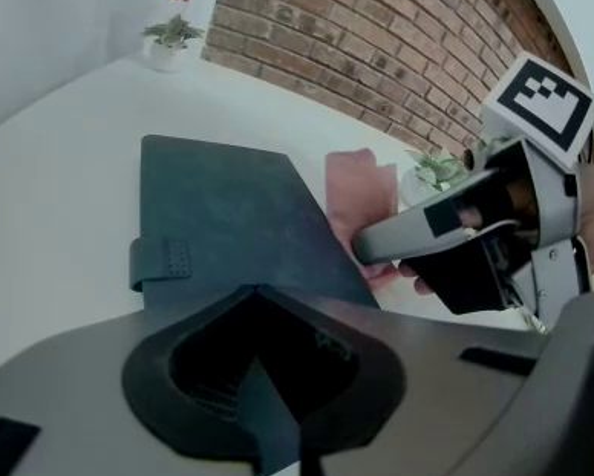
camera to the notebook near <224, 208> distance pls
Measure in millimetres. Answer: 140 mm
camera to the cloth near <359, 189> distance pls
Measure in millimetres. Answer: 172 mm
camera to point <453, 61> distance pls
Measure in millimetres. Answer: 561 mm
